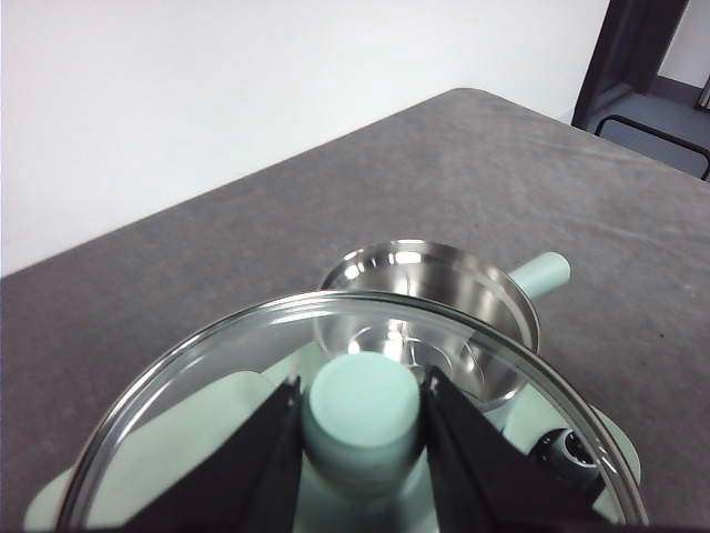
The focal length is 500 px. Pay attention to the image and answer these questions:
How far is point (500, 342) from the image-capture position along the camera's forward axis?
18.5cm

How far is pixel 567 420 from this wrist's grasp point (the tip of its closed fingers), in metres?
0.082

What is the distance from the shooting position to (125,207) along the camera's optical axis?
610mm

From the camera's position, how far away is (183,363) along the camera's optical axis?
0.174 metres

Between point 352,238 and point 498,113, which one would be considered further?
point 498,113

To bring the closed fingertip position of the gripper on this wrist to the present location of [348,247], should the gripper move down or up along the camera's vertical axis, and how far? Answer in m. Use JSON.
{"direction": "up", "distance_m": 0.054}

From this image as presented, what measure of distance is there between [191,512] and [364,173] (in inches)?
27.15

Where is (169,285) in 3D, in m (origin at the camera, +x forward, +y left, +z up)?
(0.546, 0.210, -0.020)

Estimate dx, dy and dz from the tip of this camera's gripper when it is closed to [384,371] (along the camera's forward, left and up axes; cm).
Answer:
(-0.5, -0.4, 0.5)

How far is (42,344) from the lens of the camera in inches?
18.98

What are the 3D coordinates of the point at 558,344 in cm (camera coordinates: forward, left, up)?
(52.4, -20.2, -8.1)

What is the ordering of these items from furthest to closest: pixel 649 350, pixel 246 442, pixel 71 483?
pixel 649 350 > pixel 71 483 > pixel 246 442

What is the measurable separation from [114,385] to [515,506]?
0.457m

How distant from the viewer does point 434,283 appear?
0.394 meters

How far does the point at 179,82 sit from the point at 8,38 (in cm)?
17.0

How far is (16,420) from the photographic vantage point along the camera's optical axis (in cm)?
42.5

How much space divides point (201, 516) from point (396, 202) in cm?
63.8

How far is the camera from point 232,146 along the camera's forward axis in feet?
2.211

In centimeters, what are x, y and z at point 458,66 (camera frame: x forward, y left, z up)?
(95.6, -18.0, 38.0)

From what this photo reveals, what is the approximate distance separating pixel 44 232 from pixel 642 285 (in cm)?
68.2

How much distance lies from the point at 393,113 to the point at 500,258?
15.36 inches

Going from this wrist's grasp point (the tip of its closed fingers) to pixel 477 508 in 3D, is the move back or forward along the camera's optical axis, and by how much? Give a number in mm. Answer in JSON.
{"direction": "back", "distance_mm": 49}

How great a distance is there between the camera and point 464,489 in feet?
0.263

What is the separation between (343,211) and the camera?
667 mm

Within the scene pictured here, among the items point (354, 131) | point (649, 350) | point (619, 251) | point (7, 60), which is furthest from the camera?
point (354, 131)

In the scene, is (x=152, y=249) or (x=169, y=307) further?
(x=152, y=249)
